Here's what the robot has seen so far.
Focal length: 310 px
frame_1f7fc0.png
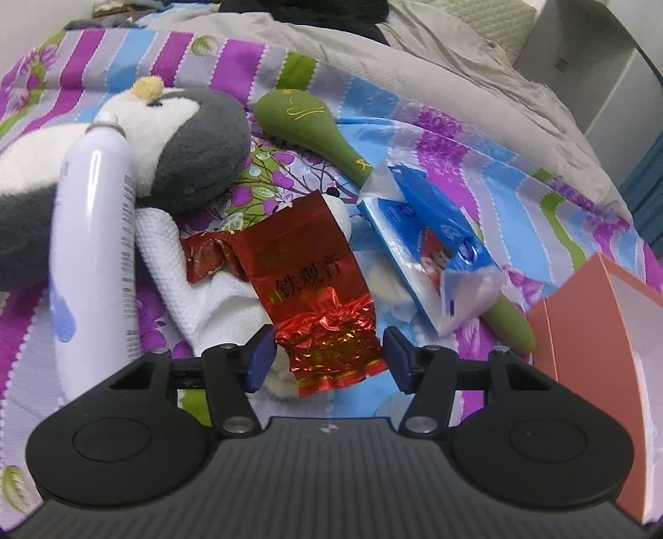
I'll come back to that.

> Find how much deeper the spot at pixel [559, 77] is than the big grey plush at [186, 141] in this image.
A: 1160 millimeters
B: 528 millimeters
A
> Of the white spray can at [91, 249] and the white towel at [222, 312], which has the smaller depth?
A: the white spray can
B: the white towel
A
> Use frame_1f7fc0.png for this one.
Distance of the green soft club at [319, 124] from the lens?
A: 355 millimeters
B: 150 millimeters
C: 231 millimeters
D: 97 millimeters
A
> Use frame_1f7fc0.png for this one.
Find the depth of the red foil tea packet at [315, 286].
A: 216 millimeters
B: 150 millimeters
B
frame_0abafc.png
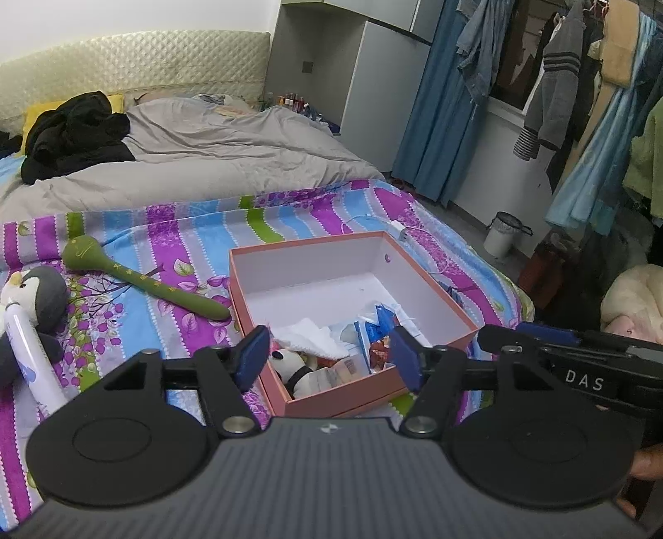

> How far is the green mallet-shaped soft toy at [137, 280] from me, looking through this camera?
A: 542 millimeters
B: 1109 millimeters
A
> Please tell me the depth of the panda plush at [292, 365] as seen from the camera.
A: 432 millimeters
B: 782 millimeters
A
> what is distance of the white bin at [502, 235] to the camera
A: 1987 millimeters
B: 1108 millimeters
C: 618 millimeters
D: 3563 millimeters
A
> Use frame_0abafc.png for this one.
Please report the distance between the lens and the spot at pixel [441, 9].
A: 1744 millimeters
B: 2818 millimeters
A
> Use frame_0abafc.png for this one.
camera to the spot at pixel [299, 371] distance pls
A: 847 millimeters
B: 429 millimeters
B
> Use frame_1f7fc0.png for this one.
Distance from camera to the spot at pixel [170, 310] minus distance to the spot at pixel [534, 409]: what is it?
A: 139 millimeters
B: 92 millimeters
A
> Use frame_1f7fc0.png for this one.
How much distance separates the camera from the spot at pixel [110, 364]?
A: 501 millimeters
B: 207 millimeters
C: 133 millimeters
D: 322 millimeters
C
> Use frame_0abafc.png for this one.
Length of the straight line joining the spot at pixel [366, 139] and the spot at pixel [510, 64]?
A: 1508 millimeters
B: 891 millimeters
A
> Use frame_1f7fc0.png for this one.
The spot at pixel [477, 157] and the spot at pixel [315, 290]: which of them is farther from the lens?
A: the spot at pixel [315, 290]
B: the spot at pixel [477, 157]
B
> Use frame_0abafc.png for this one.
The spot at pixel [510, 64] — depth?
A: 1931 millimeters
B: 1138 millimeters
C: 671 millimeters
A
